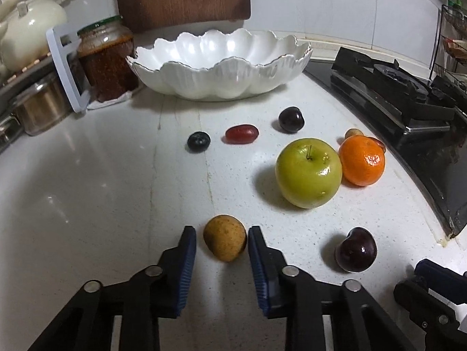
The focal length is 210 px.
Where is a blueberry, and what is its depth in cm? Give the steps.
Location: (200, 141)
Edges: (187, 141), (210, 141)
Size in the image = 210 - 187 = 23 px
Physical size ~ 2.2 cm
Distance from the camera = focal length * physical size / size in the image = 210 * 2.2 / 23 = 20.1 cm
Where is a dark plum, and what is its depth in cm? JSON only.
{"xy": [357, 252], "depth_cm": 10.0}
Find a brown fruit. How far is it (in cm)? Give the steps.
Location: (224, 235)
Edges: (211, 219), (240, 253)
Size in the image = sqrt((240 - 211)**2 + (253 - 219)**2) = 45 px
Physical size ~ 2.6 cm
Distance from the camera = focal length * physical size / size in the image = 210 * 2.6 / 45 = 12.1 cm
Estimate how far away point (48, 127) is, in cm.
28.9
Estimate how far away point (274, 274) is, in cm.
7.7
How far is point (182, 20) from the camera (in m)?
0.331
